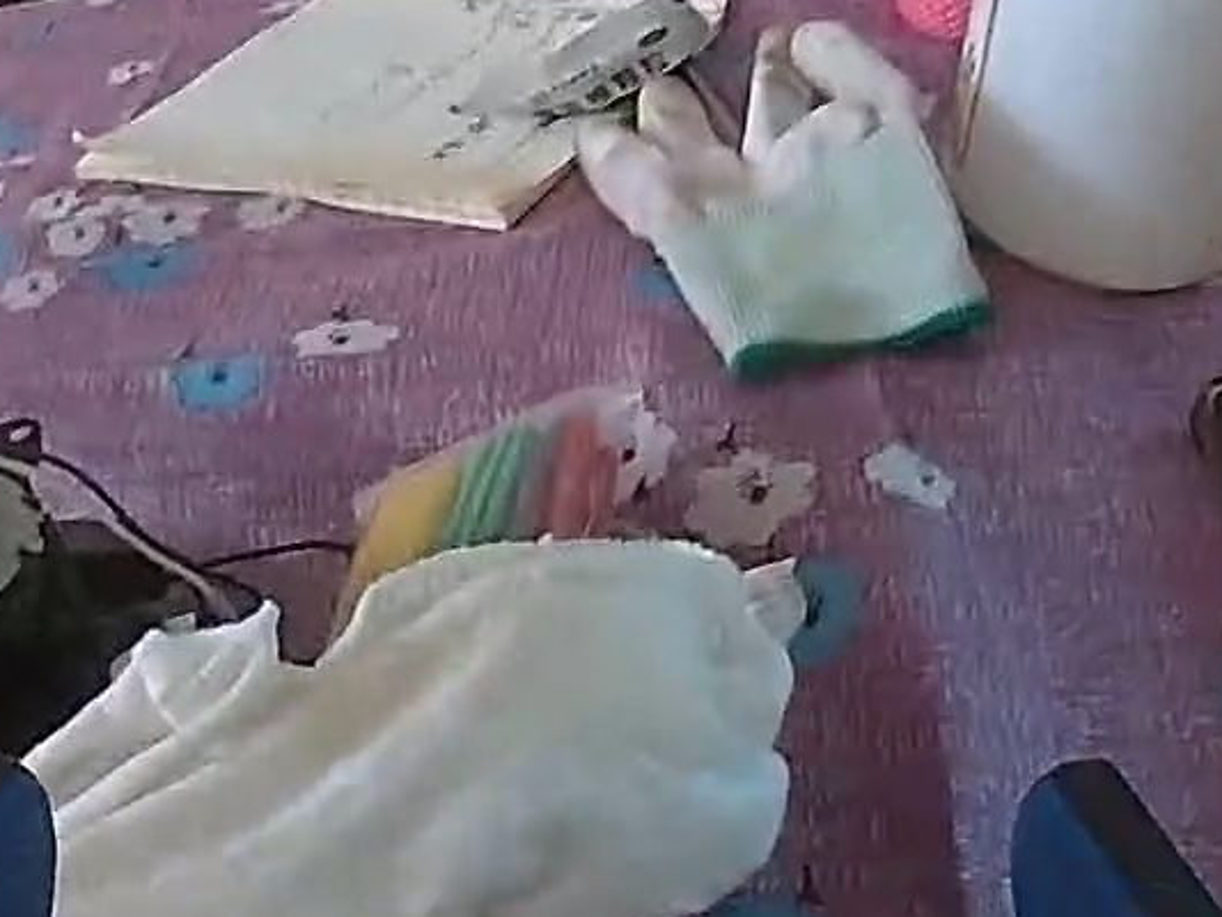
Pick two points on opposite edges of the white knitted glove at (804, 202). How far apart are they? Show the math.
Actual size ≈ 7.5 cm
Endpoints: (656, 256), (935, 156)
Apparent size = √((935 - 656)² + (256 - 156)²) = 296 px
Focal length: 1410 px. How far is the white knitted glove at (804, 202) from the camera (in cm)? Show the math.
Distance from the camera = focal length × actual size / apparent size = 1410 × 7.5 / 296 = 35.7 cm
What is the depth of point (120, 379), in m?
0.38
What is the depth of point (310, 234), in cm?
43.1
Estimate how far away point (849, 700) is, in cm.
24.5
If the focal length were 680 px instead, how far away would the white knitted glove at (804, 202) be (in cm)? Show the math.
Distance from the camera = focal length × actual size / apparent size = 680 × 7.5 / 296 = 17.2 cm
